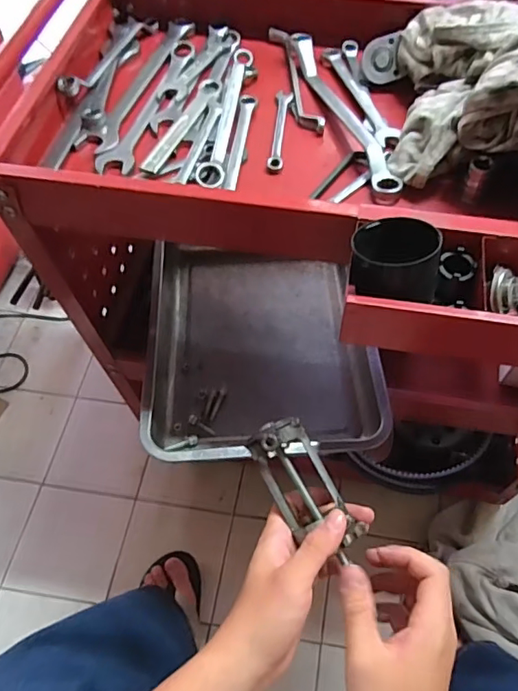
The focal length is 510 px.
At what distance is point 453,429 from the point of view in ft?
2.964

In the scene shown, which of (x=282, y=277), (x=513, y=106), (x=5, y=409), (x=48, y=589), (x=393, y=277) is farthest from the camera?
(x=5, y=409)

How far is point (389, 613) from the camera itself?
386mm

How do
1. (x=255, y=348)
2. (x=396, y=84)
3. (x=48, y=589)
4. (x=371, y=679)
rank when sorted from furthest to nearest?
(x=48, y=589)
(x=255, y=348)
(x=396, y=84)
(x=371, y=679)

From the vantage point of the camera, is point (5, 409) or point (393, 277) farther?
point (5, 409)

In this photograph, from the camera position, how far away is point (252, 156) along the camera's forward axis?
0.530 meters

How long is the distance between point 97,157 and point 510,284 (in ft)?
1.323

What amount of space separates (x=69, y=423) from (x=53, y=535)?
0.230 m

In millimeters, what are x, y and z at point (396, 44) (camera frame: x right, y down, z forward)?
(145, -311, 554)

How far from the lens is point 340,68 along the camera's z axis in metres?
0.588

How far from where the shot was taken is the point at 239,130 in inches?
21.26

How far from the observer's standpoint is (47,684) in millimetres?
387

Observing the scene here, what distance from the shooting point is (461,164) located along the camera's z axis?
0.488 metres

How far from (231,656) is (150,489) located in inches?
27.82

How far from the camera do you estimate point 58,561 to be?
94.0 centimetres

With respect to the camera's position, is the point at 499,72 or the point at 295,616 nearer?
the point at 295,616

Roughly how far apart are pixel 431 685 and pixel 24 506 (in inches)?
35.21

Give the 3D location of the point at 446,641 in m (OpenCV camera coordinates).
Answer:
(0.127, 0.200, 0.319)

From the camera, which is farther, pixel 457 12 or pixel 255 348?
pixel 255 348

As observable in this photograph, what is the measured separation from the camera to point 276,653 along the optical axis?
337 mm

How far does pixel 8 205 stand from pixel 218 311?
320 mm

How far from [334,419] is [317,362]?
0.302 ft

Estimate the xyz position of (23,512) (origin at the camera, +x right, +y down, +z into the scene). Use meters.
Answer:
(-0.455, 0.326, 0.989)
